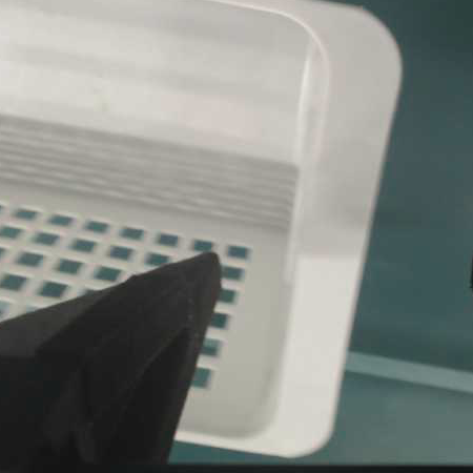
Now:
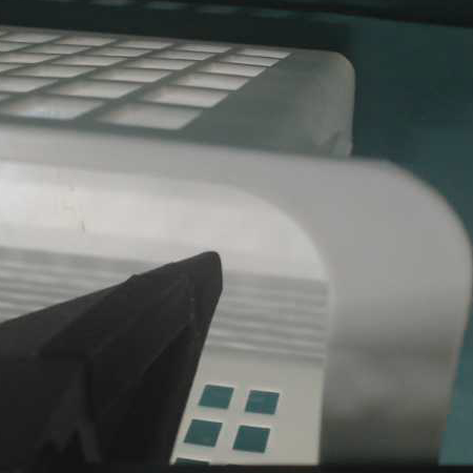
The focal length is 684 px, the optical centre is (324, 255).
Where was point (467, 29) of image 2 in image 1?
out of view
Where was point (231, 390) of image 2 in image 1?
[212, 245]
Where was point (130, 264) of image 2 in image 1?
[141, 141]
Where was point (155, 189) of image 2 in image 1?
[167, 81]
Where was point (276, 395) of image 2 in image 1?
[248, 249]
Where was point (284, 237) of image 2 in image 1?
[264, 126]
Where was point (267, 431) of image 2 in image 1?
[242, 271]
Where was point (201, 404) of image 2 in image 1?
[191, 250]
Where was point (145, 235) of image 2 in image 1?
[155, 118]
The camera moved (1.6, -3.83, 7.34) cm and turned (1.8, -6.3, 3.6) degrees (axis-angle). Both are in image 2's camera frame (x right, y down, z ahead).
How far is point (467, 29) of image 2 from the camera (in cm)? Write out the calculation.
Match in image 1: out of view, so can't triangulate
Depth ≈ 17.9 cm
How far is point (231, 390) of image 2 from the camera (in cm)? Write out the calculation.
Match in image 1: (212, 245)
Lens distortion: small
With the camera's turn undone = (212, 245) rotated by (-1.8, 6.3, -3.6) degrees = (288, 271)
Disparity in y = 271 − 390 = -119 px
Pixels from centre = 271 − 255 = 16 px
Depth = (focal length × move down − pixels from centre × move ahead) ÷ disparity = (684 × (-3.83) − 16 × 7.34) ÷ (-119) = (-2619.72 − 117.44) ÷ (-119) = -2737.16 ÷ (-119) = 23.0 cm
